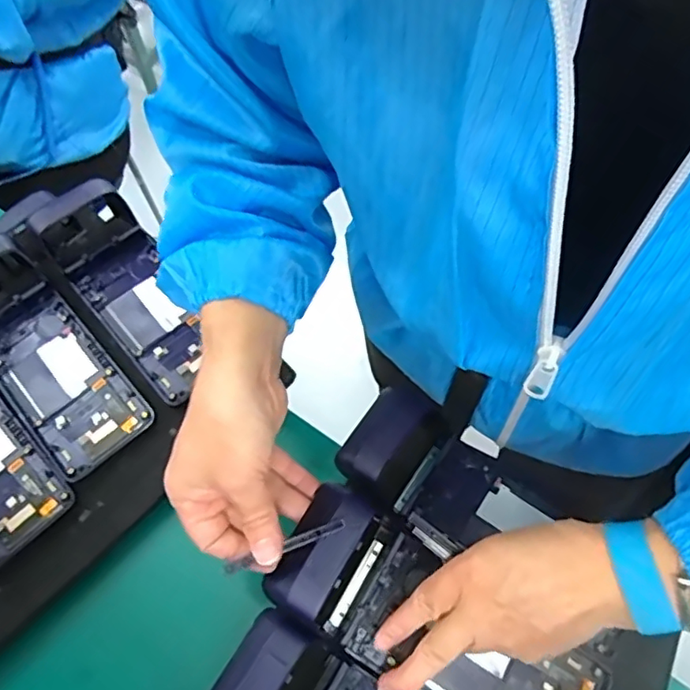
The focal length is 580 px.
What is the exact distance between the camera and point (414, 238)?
259 mm

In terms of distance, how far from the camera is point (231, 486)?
0.311 meters

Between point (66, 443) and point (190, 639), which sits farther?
point (66, 443)

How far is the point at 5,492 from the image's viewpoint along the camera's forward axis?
43.6 centimetres

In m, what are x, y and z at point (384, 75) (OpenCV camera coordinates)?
(0.015, -0.101, 0.217)

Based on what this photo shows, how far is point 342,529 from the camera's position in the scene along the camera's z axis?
13.54 inches

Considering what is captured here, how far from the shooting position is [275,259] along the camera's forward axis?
0.326 m

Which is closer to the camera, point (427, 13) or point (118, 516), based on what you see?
point (427, 13)

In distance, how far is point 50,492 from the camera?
0.436 meters

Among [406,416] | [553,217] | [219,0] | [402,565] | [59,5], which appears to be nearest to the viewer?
[553,217]

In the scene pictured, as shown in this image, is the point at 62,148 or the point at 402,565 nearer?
the point at 402,565

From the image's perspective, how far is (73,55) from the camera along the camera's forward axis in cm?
83.9

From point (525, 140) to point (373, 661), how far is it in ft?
1.062

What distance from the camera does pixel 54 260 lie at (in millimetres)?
536

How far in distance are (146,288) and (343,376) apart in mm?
482

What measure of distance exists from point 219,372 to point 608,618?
0.801 ft

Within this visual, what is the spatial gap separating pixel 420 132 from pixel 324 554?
238mm

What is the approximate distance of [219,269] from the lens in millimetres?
321

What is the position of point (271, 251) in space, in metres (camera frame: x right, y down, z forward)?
(-0.041, -0.052, 0.323)

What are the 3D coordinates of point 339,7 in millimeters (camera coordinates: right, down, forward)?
(-2, -117, 200)

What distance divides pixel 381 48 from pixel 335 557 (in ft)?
0.876

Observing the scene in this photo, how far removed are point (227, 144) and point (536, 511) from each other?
0.332 m

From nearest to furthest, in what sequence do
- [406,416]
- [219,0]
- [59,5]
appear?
1. [219,0]
2. [406,416]
3. [59,5]
